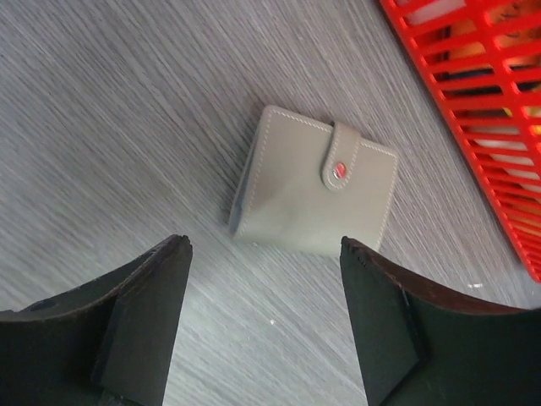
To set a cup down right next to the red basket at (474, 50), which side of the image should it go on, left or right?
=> right
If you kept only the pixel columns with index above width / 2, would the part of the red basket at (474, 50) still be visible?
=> yes
